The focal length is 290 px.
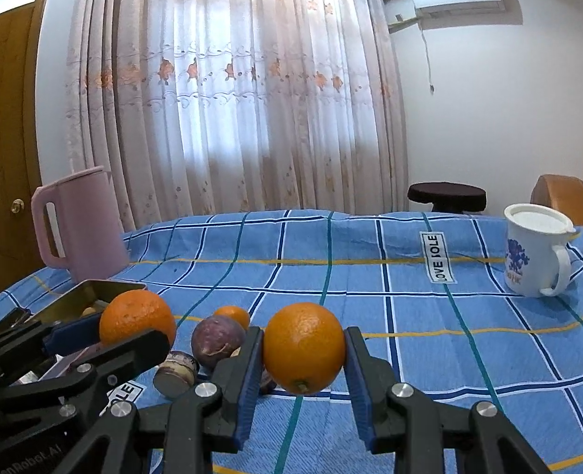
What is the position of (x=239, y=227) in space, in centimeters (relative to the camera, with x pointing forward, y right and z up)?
(49.8, -9.0, 1.6)

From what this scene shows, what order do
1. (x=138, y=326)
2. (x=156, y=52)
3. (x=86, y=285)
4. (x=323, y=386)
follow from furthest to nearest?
1. (x=156, y=52)
2. (x=86, y=285)
3. (x=138, y=326)
4. (x=323, y=386)

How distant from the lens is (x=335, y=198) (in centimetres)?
185.9

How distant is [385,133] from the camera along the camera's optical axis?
2.117 m

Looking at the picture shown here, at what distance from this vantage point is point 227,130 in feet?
4.298

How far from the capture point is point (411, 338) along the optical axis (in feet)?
0.777

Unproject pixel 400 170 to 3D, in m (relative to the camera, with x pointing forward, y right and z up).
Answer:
(2.318, 0.937, 0.586)

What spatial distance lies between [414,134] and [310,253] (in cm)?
235.0

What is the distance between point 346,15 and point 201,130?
1530mm

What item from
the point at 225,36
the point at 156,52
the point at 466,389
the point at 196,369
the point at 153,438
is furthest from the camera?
the point at 225,36

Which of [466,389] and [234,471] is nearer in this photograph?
[234,471]

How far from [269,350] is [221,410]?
0.038m

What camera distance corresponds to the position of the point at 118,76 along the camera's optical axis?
2.937 feet

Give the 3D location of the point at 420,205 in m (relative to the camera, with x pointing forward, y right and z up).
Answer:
(2.287, 1.102, 0.287)

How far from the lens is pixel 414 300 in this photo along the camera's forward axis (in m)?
0.300

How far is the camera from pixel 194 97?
45.51 inches

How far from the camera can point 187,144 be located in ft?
3.857

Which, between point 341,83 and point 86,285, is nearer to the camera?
point 86,285

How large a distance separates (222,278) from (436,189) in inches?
76.09

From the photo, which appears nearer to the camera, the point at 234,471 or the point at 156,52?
the point at 234,471

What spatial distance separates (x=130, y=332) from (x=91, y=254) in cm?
45.1

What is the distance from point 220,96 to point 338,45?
40.77 inches

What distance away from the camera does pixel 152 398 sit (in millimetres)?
195
